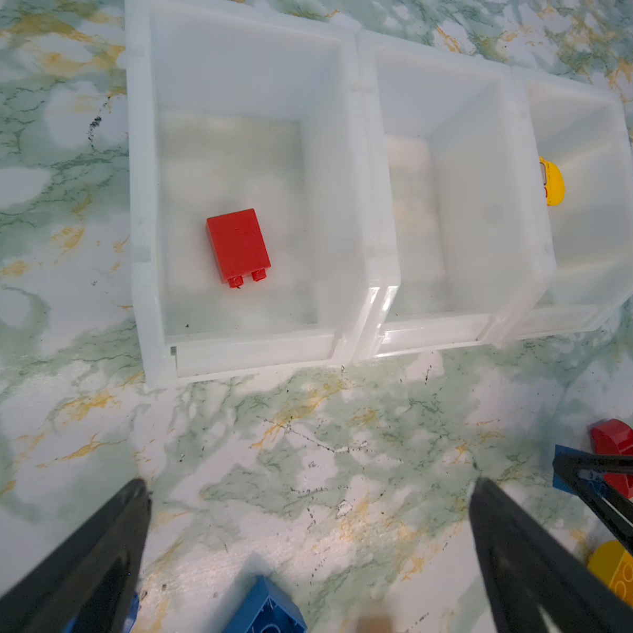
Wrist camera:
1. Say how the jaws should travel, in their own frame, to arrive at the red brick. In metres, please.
left: 0.041; up: 0.012; forward: 0.154
